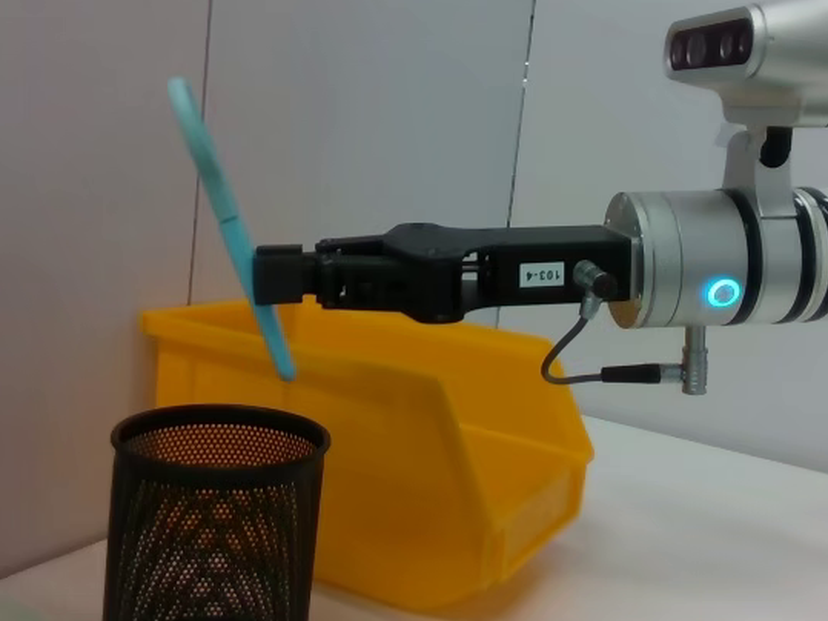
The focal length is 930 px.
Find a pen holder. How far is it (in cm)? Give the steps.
Pixel: (218, 515)
Edge pixels: (110, 512), (319, 523)
Size in the image = sqrt((319 - 110)^2 + (523 - 512)^2) = 209 px
Actual size: about 7.6 cm
Distance = focal length * actual size / size in the image = 930 * 7.6 / 209 = 33.8 cm
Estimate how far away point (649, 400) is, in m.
0.856
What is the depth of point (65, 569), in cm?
46.8
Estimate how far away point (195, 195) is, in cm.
53.2
